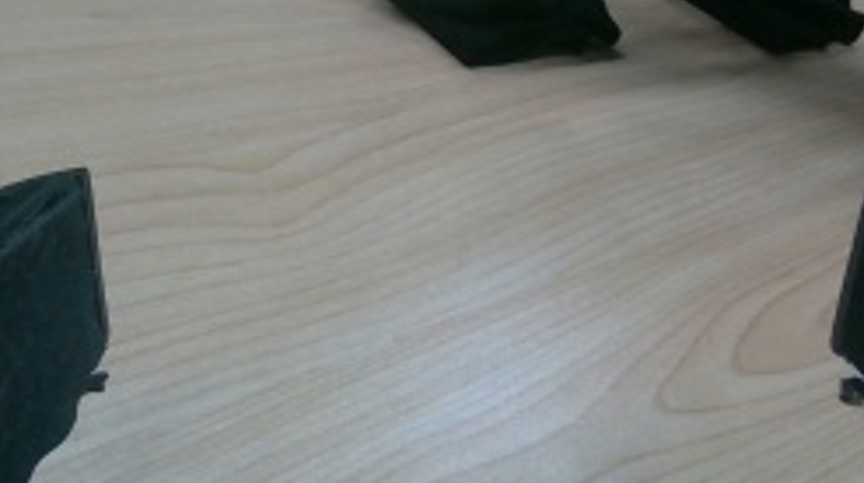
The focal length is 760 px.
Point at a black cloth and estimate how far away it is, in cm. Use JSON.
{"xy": [508, 8], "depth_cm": 30.8}
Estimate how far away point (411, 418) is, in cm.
16.7
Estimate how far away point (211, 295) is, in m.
0.19
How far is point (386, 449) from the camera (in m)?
0.16
